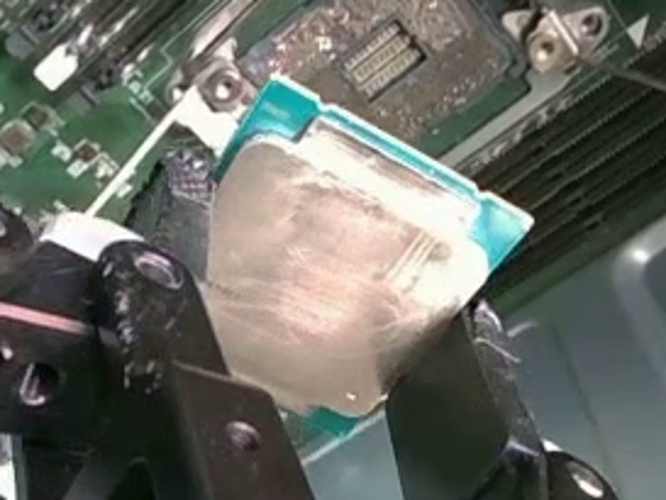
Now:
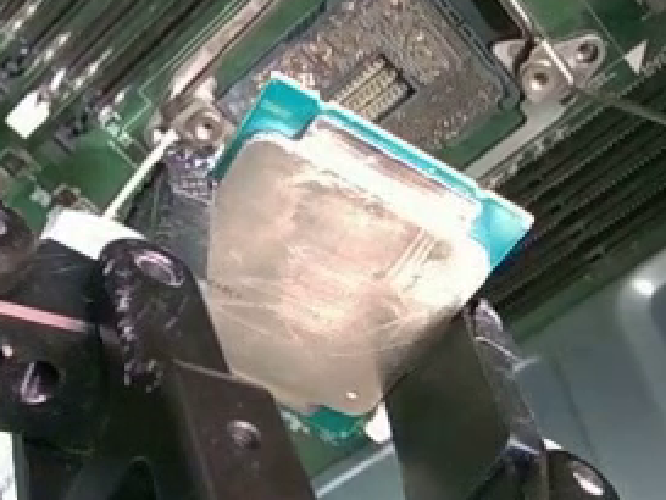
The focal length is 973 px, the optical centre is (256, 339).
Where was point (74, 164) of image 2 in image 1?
[96, 119]
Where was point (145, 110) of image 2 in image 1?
[166, 69]
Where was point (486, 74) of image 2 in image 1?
[495, 42]
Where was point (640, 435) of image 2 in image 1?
[633, 391]
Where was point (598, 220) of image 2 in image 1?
[597, 189]
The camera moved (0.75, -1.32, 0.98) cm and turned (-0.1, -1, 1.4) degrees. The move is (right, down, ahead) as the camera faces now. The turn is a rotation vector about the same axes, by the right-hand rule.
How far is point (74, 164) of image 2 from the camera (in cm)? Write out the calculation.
In image 1: (96, 119)
Lens distortion: small
With the camera's turn undone = (96, 119) rotated by (0.1, 1, -1.4) degrees = (108, 122)
Parallax in y = 122 − 164 = -42 px
Pixels from centre = 122 − 339 = -217 px
Depth = (focal length × move down − pixels from centre × move ahead) / parallax = (973 × (-1.32) − (-217) × 0.98) / (-42) = (-1284.36 − (-212.66)) / (-42) = -1071.7 / (-42) = 25.5 cm
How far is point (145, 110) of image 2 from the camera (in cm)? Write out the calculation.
In image 1: (166, 69)
Lens distortion: small
With the camera's turn undone = (166, 69) rotated by (0.1, 1, -1.4) degrees = (176, 70)
Parallax in y = 70 − 110 = -40 px
Pixels from centre = 70 − 339 = -269 px
Depth = (focal length × move down − pixels from centre × move ahead) / parallax = (973 × (-1.32) − (-269) × 0.98) / (-40) = (-1284.36 − (-263.62)) / (-40) = -1020.74 / (-40) = 25.5 cm
